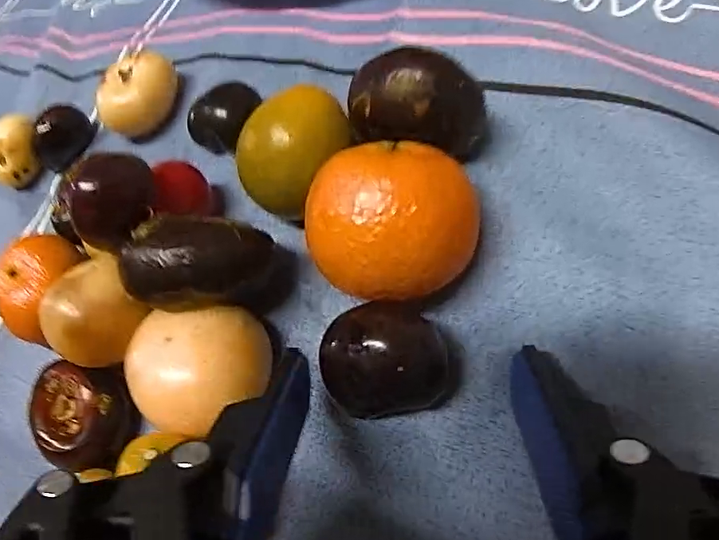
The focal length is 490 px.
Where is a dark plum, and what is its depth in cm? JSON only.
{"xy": [383, 360], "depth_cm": 11.1}
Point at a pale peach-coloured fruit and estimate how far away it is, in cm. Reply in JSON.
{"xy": [196, 367], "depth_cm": 11.5}
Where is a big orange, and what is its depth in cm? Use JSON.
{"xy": [392, 218], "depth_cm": 11.3}
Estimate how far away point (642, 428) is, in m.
0.109
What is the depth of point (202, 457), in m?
0.073
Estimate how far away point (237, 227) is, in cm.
12.8
